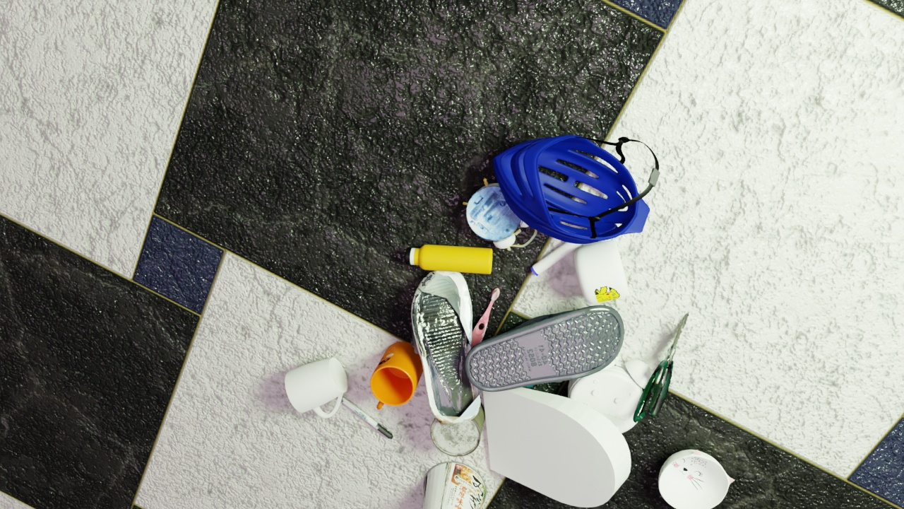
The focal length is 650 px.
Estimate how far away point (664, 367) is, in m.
1.075
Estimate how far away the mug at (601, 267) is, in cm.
103.4
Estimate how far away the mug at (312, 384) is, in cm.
118.8
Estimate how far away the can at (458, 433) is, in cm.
116.5
